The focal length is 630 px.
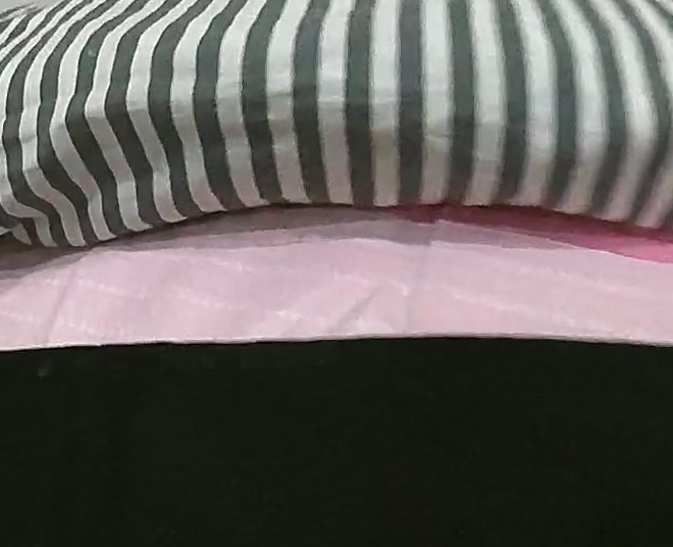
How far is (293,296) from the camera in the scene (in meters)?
0.238

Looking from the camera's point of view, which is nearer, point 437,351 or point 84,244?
point 437,351

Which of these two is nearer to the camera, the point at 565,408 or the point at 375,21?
the point at 565,408

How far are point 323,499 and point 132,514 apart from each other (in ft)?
0.202

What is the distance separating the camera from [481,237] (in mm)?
242

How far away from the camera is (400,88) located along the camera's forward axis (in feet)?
0.681

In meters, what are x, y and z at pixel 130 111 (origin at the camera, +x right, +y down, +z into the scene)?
(-0.075, -0.063, 0.222)

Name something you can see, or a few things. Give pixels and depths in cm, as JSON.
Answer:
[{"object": "grey-and-white striped duvet", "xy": [392, 107], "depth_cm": 21.0}, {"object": "pink bed sheet", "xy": [188, 291], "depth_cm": 24.9}]

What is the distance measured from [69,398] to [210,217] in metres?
0.101

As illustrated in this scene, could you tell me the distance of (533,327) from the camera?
0.210 m

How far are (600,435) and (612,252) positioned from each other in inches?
3.21

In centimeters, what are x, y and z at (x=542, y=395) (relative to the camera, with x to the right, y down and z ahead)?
(6.5, 3.6, 18.8)

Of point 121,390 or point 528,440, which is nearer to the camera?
point 528,440

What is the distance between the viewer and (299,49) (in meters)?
0.211

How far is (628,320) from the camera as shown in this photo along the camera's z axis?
205 millimetres

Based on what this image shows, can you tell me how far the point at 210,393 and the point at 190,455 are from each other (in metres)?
0.024

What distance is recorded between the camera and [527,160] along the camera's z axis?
213 millimetres

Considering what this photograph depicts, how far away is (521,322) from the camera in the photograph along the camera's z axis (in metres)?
0.212
